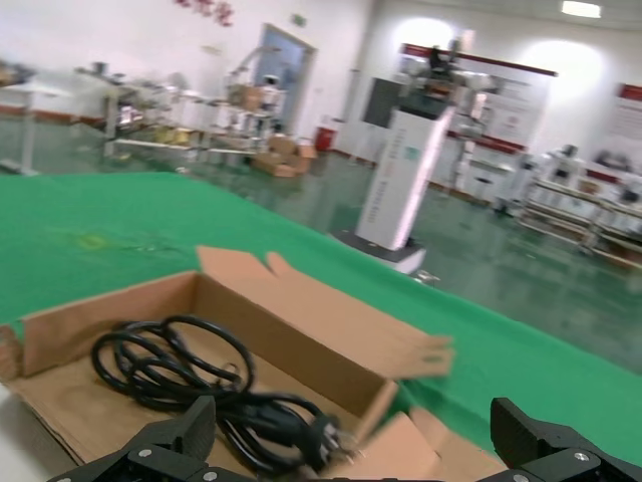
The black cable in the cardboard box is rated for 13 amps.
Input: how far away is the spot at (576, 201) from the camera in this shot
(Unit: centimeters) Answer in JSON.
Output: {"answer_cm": 525.9}
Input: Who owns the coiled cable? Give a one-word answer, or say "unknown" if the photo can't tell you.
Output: Unknown
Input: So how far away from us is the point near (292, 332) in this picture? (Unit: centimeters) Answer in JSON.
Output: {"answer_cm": 39.3}
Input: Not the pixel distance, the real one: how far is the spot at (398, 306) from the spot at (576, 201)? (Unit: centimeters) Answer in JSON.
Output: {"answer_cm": 573.2}
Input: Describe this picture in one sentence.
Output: An open cardboard box holding a coiled black cable sits by a green cloth, with black gripper fingers at the bottom edge and a blurry workshop-like room with a tall white machine behind.
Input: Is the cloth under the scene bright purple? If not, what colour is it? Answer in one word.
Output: Green
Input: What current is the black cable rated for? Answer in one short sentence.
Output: The black cable is rated for 13 amps.
